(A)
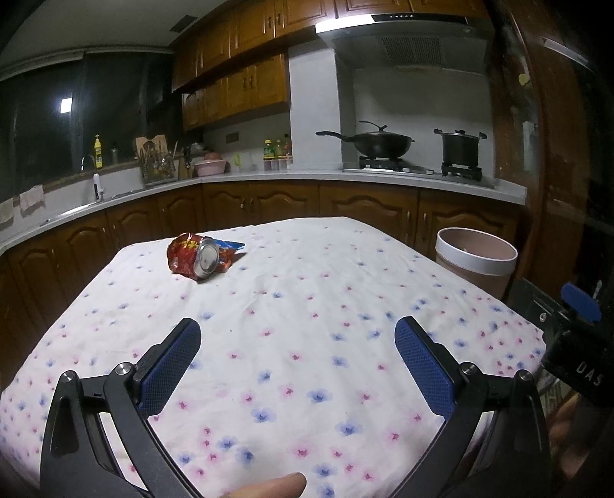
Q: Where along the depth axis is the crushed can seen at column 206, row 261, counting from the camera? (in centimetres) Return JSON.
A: {"value_cm": 36.7}
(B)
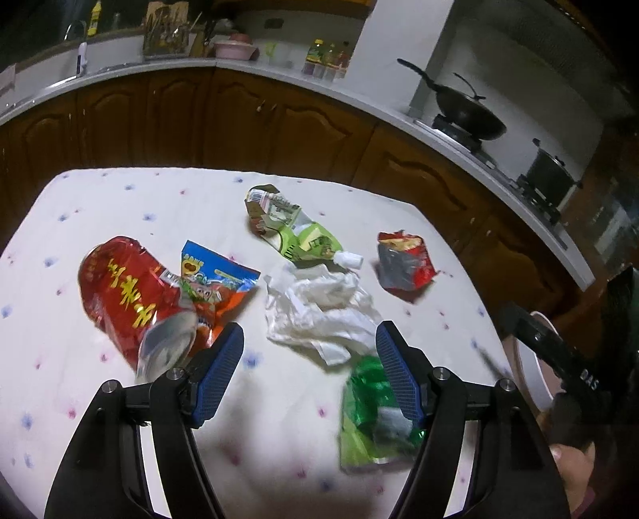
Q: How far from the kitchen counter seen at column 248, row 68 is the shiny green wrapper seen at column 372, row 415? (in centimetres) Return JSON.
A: {"value_cm": 121.5}
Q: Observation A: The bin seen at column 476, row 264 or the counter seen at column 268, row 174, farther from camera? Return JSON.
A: {"value": "counter"}
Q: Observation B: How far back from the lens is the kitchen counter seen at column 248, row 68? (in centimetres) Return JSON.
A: {"value_cm": 81.6}
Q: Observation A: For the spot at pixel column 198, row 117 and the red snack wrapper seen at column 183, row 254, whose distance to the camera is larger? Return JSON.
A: {"value": "spot at pixel column 198, row 117"}
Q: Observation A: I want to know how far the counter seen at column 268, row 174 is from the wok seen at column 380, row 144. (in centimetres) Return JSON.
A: {"value_cm": 59.8}
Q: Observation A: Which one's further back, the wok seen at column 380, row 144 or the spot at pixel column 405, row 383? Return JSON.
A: {"value": "wok seen at column 380, row 144"}
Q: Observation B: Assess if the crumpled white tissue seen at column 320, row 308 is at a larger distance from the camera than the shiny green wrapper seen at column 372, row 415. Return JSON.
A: {"value": true}
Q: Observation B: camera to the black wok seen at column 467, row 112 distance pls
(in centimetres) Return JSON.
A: {"value_cm": 63.1}
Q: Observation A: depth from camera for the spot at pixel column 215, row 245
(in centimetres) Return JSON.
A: {"value_cm": 38.4}
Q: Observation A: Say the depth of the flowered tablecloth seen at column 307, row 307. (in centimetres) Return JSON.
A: {"value_cm": 28.9}
